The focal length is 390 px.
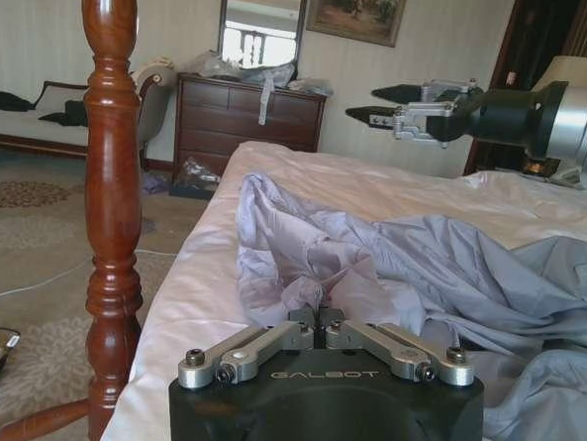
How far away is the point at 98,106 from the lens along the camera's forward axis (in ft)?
2.065

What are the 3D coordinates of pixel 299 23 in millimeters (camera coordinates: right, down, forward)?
(51, -1701, 3374)

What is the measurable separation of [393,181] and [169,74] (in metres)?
2.142

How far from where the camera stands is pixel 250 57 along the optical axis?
342.8 centimetres

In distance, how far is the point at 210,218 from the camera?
791 millimetres

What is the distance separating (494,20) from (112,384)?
13.421 ft

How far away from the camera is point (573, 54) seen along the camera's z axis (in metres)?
2.681

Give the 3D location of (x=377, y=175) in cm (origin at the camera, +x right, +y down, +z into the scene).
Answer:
(34.0, -18.0, 158.3)

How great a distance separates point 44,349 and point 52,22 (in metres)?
3.165

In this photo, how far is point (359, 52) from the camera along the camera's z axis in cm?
352.5

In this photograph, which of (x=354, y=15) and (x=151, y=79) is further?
(x=354, y=15)

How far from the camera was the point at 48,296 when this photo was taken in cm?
149.2

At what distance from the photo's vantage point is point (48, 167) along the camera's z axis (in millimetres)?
3151

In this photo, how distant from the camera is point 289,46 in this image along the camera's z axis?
342.7 centimetres

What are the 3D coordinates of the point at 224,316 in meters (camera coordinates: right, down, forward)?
(-0.079, 0.110, 0.443)

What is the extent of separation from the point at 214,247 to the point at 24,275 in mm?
1410

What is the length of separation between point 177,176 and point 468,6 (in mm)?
2945

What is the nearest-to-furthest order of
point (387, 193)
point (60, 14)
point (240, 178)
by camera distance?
point (240, 178)
point (387, 193)
point (60, 14)

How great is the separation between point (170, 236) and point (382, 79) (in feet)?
8.130

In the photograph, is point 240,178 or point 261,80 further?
point 261,80

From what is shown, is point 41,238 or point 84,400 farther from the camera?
point 41,238

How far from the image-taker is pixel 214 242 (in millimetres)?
667

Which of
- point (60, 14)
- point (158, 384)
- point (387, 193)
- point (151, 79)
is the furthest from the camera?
point (60, 14)
